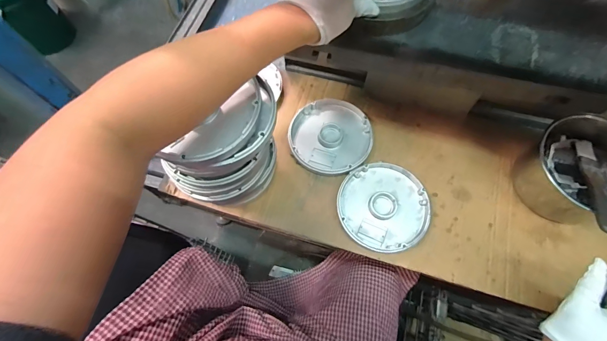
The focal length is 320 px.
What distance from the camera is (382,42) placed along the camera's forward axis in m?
0.41

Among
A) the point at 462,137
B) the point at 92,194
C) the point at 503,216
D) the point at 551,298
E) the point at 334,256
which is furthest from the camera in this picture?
the point at 334,256

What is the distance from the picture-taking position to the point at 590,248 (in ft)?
1.58

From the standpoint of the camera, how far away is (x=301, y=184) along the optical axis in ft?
1.71

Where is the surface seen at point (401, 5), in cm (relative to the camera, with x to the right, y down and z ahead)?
(12.2, -20.5, 39.2)

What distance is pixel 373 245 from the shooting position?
0.48 m

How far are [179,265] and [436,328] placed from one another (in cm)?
60.5

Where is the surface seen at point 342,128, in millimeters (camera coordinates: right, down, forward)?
(69, -74, 552)

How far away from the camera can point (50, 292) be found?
0.17 metres

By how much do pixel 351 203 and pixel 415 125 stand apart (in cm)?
18.8

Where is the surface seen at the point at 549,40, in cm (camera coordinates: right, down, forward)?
(31.1, -16.4, 39.8)

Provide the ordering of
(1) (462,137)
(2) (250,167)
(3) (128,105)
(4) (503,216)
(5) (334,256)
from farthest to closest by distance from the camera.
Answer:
(5) (334,256)
(1) (462,137)
(4) (503,216)
(2) (250,167)
(3) (128,105)

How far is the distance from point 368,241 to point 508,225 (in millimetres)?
224

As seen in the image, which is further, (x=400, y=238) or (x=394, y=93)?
(x=394, y=93)

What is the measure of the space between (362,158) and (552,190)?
0.881 feet

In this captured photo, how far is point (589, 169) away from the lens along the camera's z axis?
45.2 cm

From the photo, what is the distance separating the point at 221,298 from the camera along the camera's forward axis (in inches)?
22.00

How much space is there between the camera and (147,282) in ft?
1.51

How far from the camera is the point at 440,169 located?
525 mm

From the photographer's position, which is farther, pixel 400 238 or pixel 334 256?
pixel 334 256

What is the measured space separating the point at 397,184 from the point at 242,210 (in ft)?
0.84

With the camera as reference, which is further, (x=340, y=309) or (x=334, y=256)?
(x=334, y=256)

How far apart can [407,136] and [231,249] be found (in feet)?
3.24
